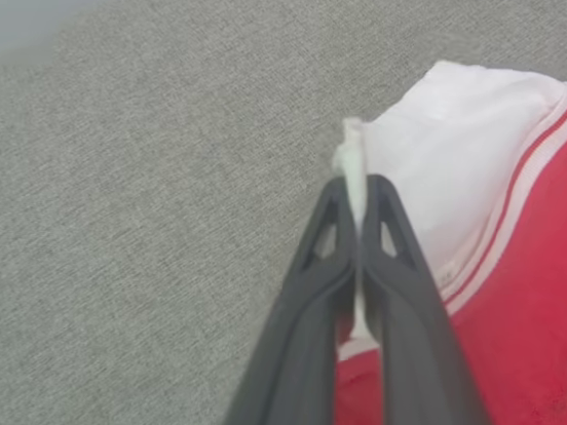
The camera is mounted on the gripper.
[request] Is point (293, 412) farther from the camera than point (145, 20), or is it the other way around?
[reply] Point (145, 20)
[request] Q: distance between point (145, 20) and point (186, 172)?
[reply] 10.7 cm
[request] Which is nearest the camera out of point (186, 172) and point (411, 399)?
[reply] Point (411, 399)
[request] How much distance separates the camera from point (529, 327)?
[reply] 18.9 cm
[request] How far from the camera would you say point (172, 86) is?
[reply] 26.0 cm
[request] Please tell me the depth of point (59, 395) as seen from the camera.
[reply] 21.5 cm
